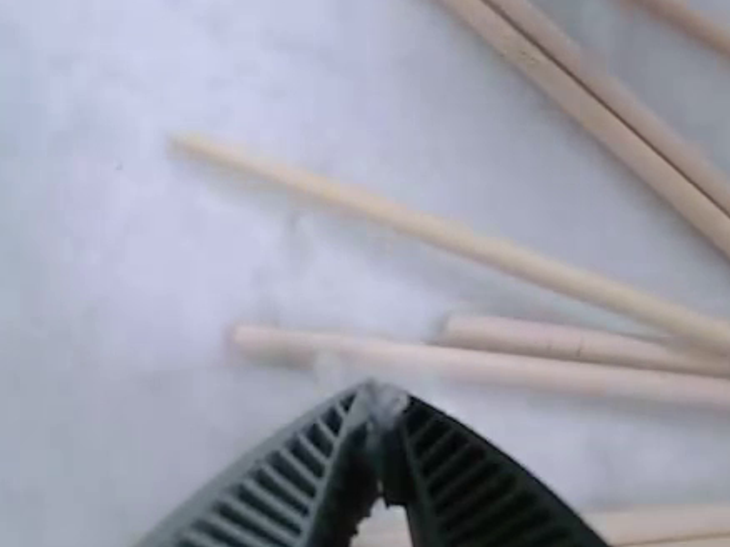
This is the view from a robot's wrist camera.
[request] Report the depth value at the spot at pixel (105, 382). [millimeters] Number only.
[reply] 146
[request] Need depth of the spot at pixel (322, 397) from the camera. [millimeters] Number only.
[reply] 142
[request] The spot at pixel (80, 140) or the spot at pixel (575, 401): which one is farther away from the camera?
[reply] spot at pixel (80, 140)
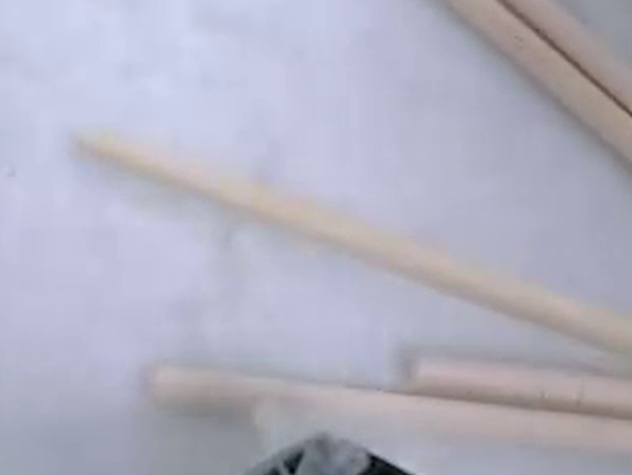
[request] Report the depth value at the spot at pixel (400, 130). [millimeters] Number only.
[reply] 156
[request] Need depth of the spot at pixel (606, 338) from the camera. [millimeters] Number only.
[reply] 141
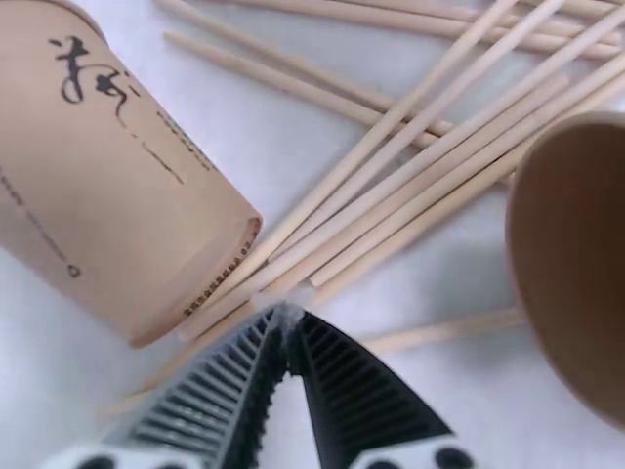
[request] Report the depth value at the spot at pixel (247, 302). [millimeters] Number only.
[reply] 147
[request] Need depth of the spot at pixel (226, 358) from the camera. [millimeters] Number only.
[reply] 104
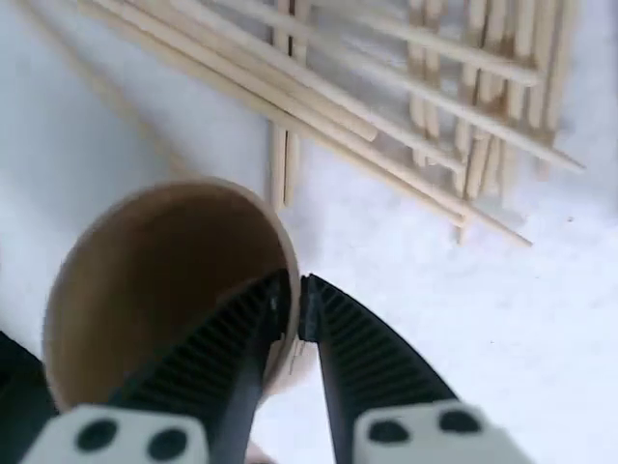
[request] Report the depth value at the spot at pixel (580, 290). [millimeters] Number only.
[reply] 206
[request] Need depth of the spot at pixel (442, 360) from the camera. [millimeters] Number only.
[reply] 232
